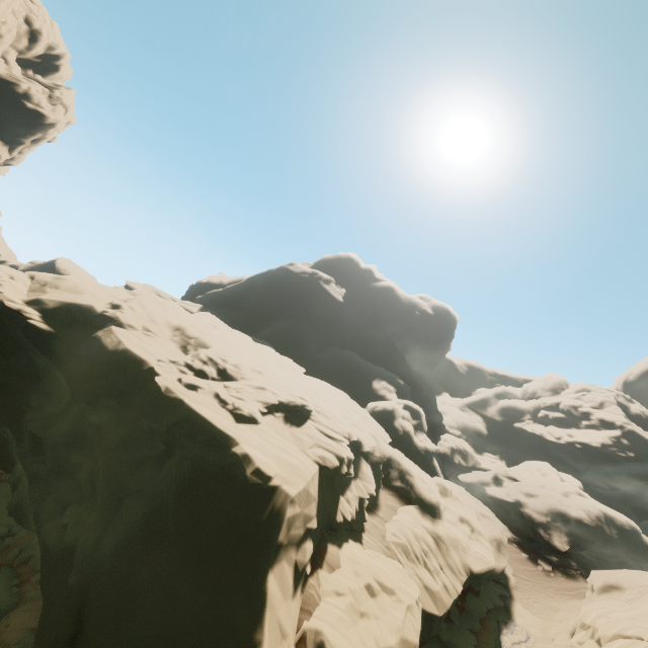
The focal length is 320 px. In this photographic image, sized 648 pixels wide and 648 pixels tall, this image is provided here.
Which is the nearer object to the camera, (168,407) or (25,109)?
(168,407)

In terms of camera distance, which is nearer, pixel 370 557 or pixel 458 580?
pixel 370 557

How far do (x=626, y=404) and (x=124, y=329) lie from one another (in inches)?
3190

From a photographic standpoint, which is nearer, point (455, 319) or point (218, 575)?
point (218, 575)

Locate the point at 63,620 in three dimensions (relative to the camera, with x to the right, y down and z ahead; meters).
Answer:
(-8.14, 9.25, 10.12)

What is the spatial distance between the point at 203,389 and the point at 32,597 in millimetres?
10928

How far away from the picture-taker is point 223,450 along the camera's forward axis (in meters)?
14.1

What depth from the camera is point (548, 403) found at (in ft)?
214

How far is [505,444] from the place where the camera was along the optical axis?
69.4m

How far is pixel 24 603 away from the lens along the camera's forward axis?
13875 millimetres

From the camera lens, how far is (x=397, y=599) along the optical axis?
49.9 ft

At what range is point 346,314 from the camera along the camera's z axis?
57.9 meters

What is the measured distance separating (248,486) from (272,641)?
4761 millimetres

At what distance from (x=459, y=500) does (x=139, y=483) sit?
25886 millimetres

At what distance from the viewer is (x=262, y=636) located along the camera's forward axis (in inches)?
410

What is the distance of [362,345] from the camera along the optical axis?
58.1 meters

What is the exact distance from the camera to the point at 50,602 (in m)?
11.2

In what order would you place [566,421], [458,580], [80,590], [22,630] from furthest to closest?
[566,421] → [458,580] → [22,630] → [80,590]

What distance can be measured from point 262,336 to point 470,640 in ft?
123

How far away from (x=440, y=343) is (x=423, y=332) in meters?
4.52

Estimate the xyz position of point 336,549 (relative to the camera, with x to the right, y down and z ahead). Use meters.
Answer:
(0.62, 11.04, 15.88)

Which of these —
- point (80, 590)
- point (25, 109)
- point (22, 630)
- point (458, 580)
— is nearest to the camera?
point (80, 590)

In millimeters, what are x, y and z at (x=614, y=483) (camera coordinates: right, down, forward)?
(53047, 29162, 59250)
